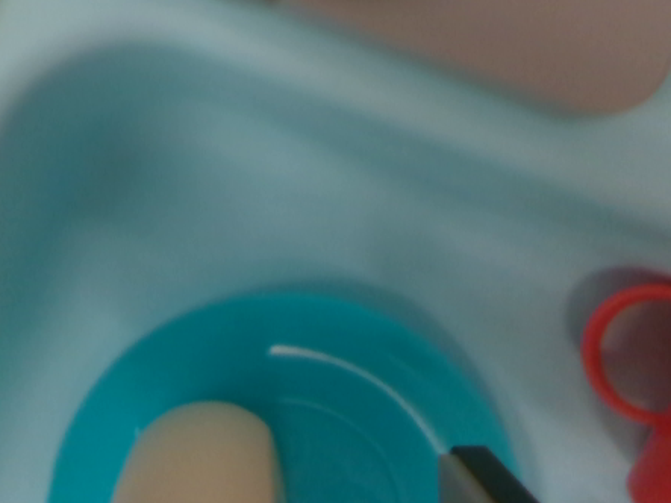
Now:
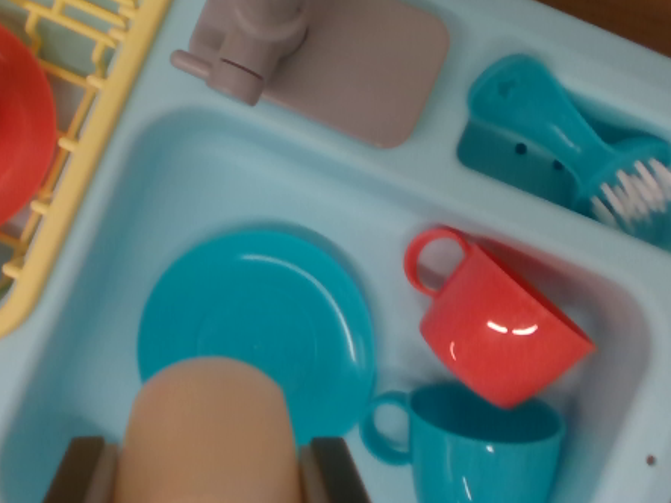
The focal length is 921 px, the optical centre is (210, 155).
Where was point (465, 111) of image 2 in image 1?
out of view
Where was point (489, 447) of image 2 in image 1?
out of view
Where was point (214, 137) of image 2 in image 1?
[190, 113]
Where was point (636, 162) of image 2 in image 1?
out of view
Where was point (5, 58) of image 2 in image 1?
out of view
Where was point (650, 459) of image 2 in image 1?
out of view
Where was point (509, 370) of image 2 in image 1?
out of view
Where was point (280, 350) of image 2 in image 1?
out of view
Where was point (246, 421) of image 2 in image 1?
out of view
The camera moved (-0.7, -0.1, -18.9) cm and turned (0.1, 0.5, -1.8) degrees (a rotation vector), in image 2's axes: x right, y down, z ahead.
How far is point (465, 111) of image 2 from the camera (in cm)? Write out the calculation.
Same point in image 1: out of view, so can't triangulate
Estimated depth ~ 33.1 cm
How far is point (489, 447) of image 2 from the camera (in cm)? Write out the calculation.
Same point in image 1: out of view, so can't triangulate
Estimated depth ~ 32.7 cm
